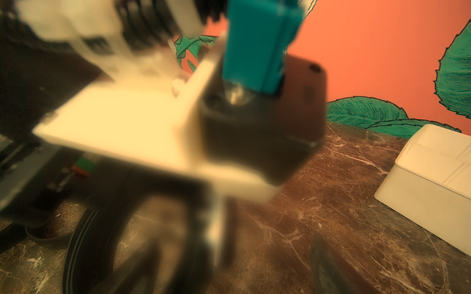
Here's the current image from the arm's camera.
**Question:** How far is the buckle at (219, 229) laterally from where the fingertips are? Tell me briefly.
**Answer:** For the buckle at (219, 229): 0.3 in to the left.

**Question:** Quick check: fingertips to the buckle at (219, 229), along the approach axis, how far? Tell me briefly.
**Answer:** 0.2 in ahead.

